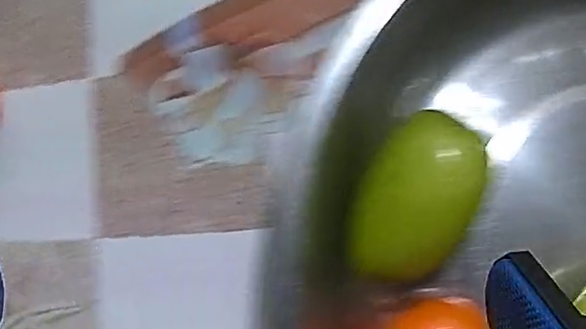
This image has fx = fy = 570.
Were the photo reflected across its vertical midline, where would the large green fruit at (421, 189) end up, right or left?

left

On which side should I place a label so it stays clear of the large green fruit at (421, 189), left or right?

left

